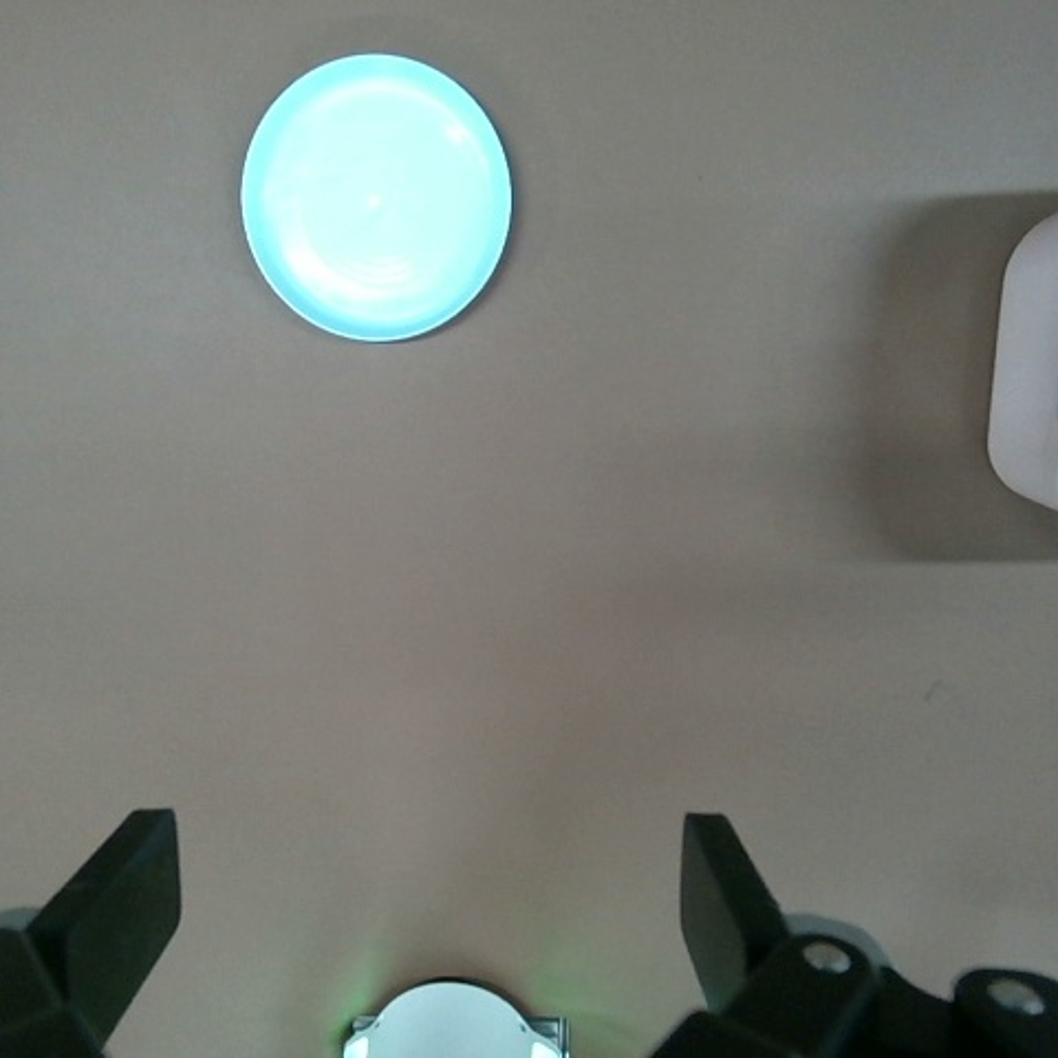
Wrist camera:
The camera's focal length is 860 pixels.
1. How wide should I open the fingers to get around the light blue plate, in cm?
18.5
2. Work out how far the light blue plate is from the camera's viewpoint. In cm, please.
58.9
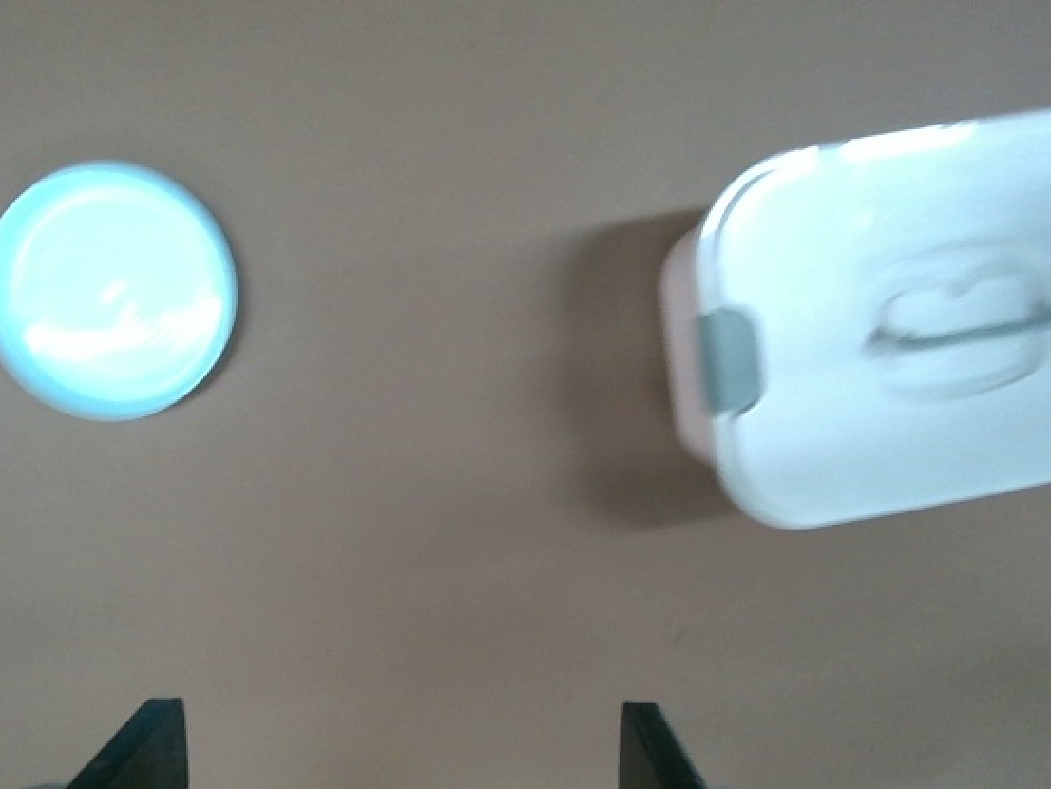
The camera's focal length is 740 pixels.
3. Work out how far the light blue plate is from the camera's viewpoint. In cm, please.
56.4
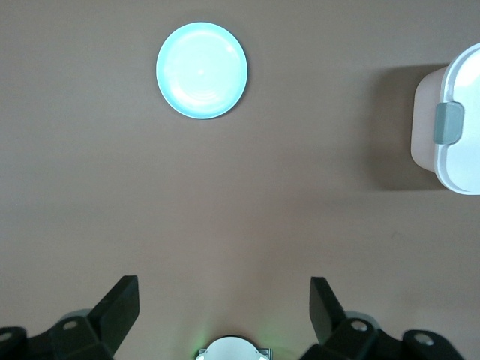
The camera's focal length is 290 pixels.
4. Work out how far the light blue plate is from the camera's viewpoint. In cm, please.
59.6
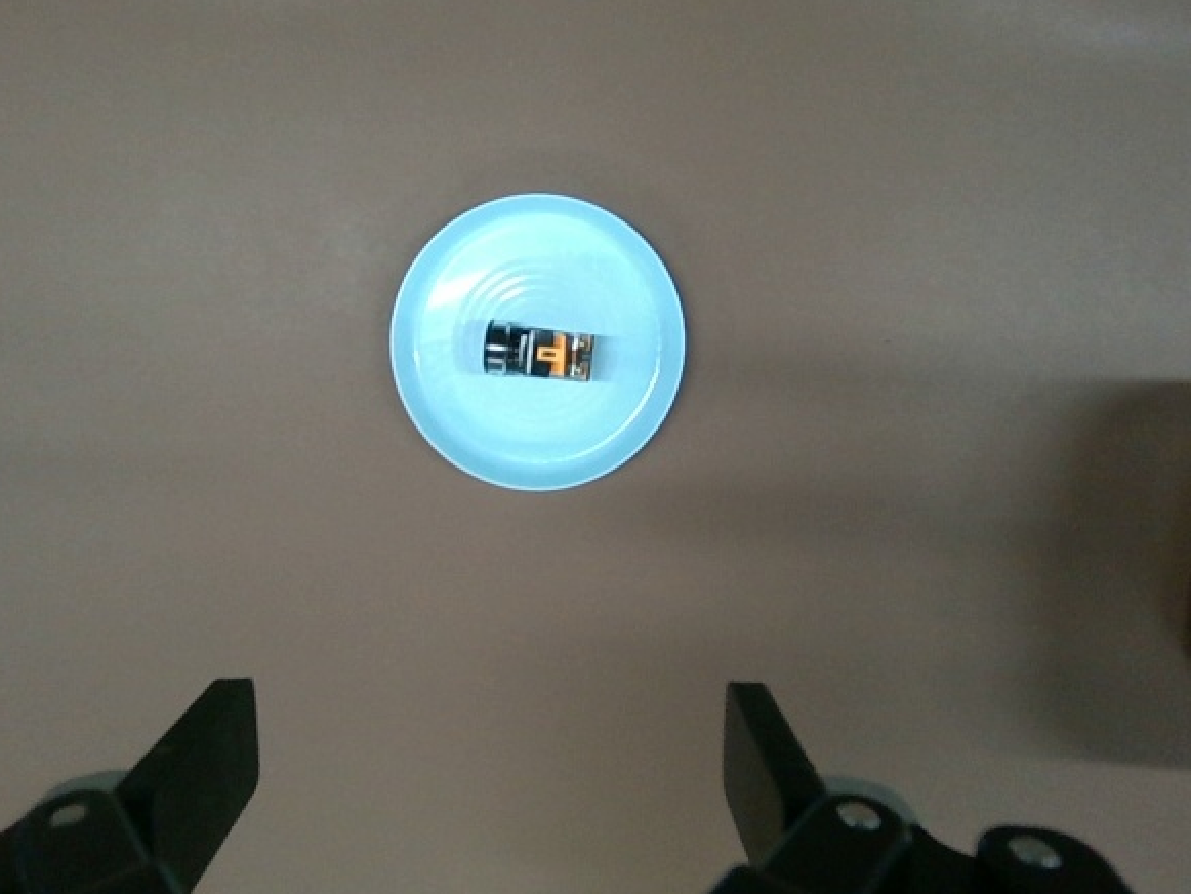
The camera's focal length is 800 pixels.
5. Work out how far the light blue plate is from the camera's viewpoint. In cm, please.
50.4
